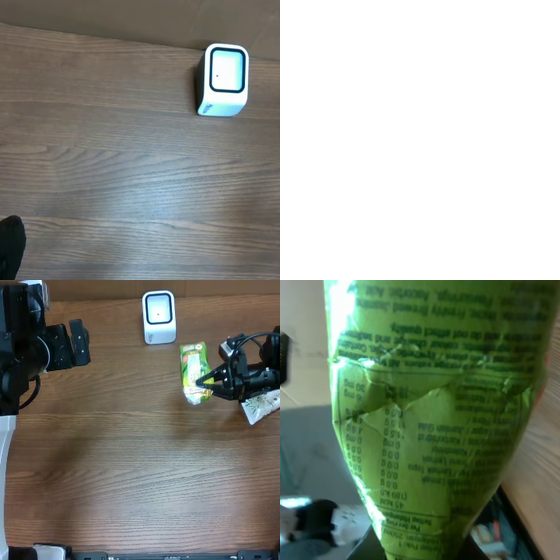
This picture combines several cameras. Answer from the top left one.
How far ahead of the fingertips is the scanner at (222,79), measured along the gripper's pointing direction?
41.4 centimetres.
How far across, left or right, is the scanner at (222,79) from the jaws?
Right by 13.0 centimetres.
